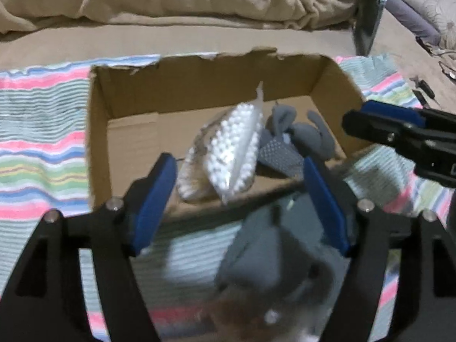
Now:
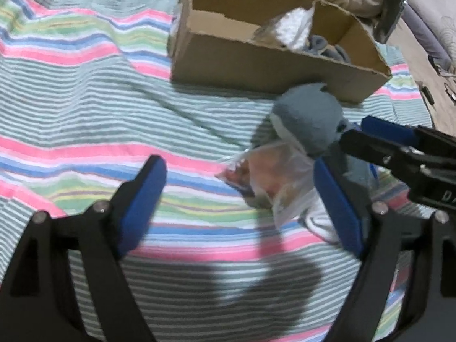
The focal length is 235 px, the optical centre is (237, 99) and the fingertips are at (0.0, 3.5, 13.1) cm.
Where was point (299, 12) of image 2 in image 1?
[240, 112]
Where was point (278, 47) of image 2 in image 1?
[215, 203]
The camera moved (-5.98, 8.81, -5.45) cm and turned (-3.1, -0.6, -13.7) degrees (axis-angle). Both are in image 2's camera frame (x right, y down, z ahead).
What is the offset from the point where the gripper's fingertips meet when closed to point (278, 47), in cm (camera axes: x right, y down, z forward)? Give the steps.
Same point in image 1: (215, 203)
Lens distortion: small
With the camera's turn undone = (215, 203) rotated by (3.1, 0.6, 13.7) degrees = (196, 180)
Parallax in y = 180 − 47 = 133 px
Pixels from centre = 180 − 99 = 81 px
Depth = (focal length × move down − pixels from centre × move ahead) / parallax = (235 × 8.81 − 81 × (-5.45)) / 133 = (2070.35 − (-441.45)) / 133 = 2511.8 / 133 = 18.9 cm
Right of the camera ≈ 3.4 cm
Down from the camera ≈ -4.3 cm
Offset = (right, down, depth) − fingertips = (3.4, -4.3, 18.9) − (0.0, 3.5, 13.1) = (3.4, -7.8, 5.8) cm
If I closed now, would that point be between the fingertips? no
